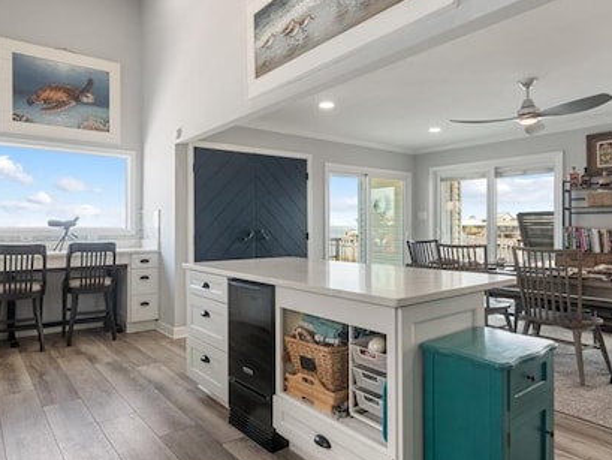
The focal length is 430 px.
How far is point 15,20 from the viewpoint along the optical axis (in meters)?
4.41

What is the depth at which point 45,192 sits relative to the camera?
467cm

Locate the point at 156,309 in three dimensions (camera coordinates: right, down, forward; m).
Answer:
(-1.68, 0.88, 4.78)

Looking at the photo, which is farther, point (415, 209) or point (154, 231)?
point (415, 209)

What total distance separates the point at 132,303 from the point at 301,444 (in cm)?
310

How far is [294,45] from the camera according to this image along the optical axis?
278cm

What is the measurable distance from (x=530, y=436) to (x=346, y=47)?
2.01 metres

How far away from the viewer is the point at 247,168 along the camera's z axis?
514 centimetres

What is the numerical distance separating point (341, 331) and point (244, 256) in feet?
10.4

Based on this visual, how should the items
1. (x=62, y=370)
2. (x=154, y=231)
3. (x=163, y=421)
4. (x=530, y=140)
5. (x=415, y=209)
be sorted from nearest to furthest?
(x=163, y=421) → (x=62, y=370) → (x=154, y=231) → (x=530, y=140) → (x=415, y=209)

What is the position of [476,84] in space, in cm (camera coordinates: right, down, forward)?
(154, -133, 396)

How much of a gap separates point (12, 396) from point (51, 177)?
8.64 feet

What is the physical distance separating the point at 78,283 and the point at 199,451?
2601mm

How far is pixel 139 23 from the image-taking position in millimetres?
5253

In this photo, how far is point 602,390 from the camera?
314cm

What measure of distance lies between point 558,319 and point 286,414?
235cm

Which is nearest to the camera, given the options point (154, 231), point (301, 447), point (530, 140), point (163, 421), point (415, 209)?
point (301, 447)

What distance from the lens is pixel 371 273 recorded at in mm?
2391

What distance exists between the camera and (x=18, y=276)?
12.5 ft

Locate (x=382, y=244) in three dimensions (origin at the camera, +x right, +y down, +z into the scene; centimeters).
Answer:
(120, 23, 701)

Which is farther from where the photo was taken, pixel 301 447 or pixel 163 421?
pixel 163 421

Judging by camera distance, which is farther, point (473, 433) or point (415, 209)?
point (415, 209)

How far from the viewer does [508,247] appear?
20.9ft
